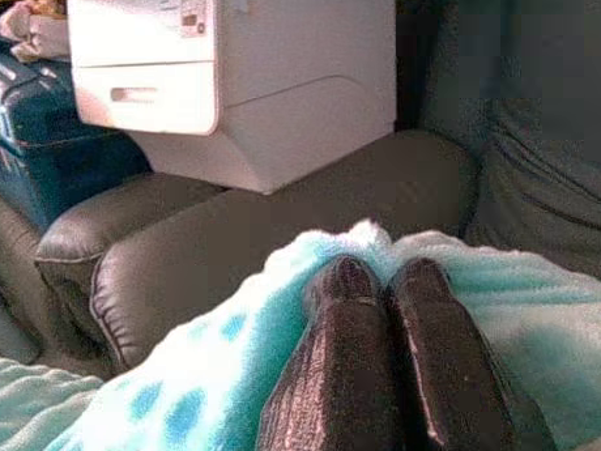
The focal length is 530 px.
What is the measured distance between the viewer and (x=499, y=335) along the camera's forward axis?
97 millimetres

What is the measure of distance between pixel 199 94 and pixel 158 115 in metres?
0.095

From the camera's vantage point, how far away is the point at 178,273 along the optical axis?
650 mm

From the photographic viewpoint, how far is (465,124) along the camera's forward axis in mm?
832

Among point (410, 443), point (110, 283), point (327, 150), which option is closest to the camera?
point (410, 443)

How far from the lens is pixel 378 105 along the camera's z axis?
0.900 meters

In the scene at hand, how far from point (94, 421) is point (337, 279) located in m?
0.068

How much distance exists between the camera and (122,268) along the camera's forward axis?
67.1 centimetres

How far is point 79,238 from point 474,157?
1.994 ft

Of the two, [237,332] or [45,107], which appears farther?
[45,107]

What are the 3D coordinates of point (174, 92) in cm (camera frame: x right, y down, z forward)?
(-16.2, -17.1, 70.0)

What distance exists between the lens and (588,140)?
0.634m

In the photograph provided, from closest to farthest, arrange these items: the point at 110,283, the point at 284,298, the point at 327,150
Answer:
the point at 284,298, the point at 110,283, the point at 327,150

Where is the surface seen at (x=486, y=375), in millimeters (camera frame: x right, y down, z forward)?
(23, 19, 64)

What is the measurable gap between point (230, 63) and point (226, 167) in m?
0.191

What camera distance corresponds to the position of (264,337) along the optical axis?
9.6cm

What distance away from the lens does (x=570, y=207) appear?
0.657 m

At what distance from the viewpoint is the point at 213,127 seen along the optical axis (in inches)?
26.15

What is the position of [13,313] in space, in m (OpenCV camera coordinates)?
(-0.743, 0.229, 1.418)

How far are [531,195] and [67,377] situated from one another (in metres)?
0.637

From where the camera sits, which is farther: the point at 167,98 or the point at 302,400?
the point at 167,98

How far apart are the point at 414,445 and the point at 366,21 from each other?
847 millimetres

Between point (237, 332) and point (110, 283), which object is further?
point (110, 283)
